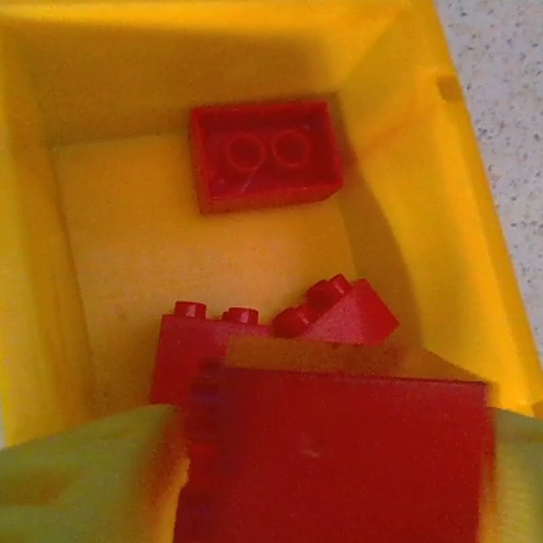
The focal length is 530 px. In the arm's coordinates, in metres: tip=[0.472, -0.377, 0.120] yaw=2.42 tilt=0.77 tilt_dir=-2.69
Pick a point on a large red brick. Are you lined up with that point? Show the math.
Large red brick: at (342, 423)
Spot straight below the gripper: (321, 433)
Error right in the picture ≈ -0.004 m
Error up in the picture ≈ 0.003 m
Picture right, in the arm's axes = (cos(yaw), sin(yaw)) = (cos(2.42), sin(2.42)) = (-0.751, 0.661)
Picture up, in the arm's axes = (-sin(yaw), cos(yaw)) = (-0.661, -0.751)
Move = error right * picture right + error up * picture up = -0.004 * (-0.751, 0.661) + 0.003 * (-0.661, -0.751) = (0.001, -0.005) m
Target = tip + move = (0.472, -0.377) + (0.001, -0.005) = (0.473, -0.382) m
Distance to move = sqrt(0.001^2 + (-0.005)^2) = 0.005 m
Lined up (within 0.02 m)? 0.005 < 0.02, so yes
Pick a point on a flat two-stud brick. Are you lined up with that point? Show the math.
Flat two-stud brick: at (263, 155)
Spot straight below the gripper: (321, 433)
Error right in the picture ≈ 0.005 m, ignoring height (the point only appears left of the landing spot because of the viewpoint)
Error up in the picture ≈ 0.079 m
Picture right, in the arm's axes = (cos(yaw), sin(yaw)) = (cos(2.42), sin(2.42)) = (-0.751, 0.661)
Picture up, in the arm's axes = (-sin(yaw), cos(yaw)) = (-0.661, -0.751)
Move = error right * picture right + error up * picture up = 0.005 * (-0.751, 0.661) + 0.079 * (-0.661, -0.751) = (-0.056, -0.056) m
Target = tip + move = (0.472, -0.377) + (-0.056, -0.056) = (0.416, -0.433) m
Distance to move = sqrt((-0.056)^2 + (-0.056)^2) = 0.079 m
Lined up (within 0.02 m)? 0.079 >= 0.02, so no
